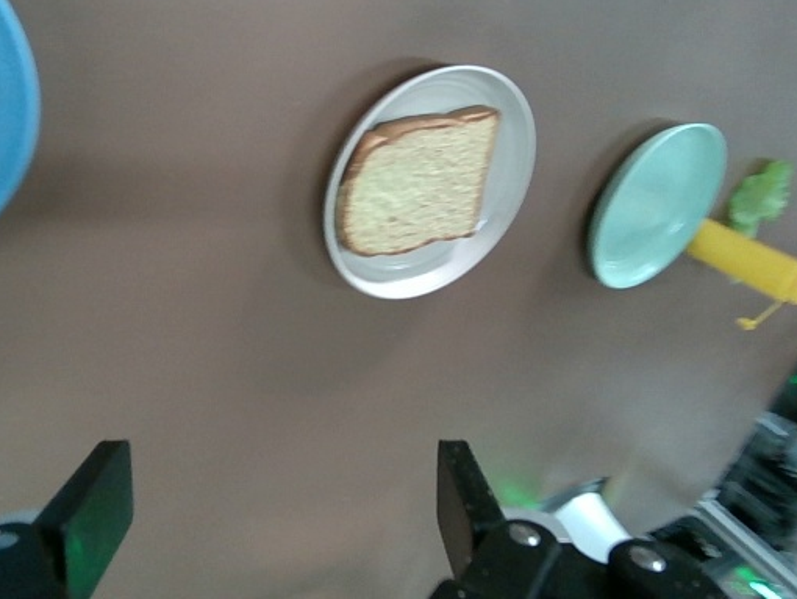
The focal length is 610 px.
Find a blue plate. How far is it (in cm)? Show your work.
Position in the image: (657, 199)
Edge pixels: (603, 283), (706, 124)
Apparent size = √((706 − 603)² + (283 − 124)²) = 189 px
True size ≈ 19.6 cm
Distance from the camera = focal length × true size / apparent size = 610 × 19.6 / 189 = 63.3 cm
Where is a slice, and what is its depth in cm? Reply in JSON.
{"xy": [414, 180], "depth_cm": 46.6}
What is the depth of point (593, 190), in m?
0.62
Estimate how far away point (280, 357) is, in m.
0.51
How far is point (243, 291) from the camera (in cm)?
46.1
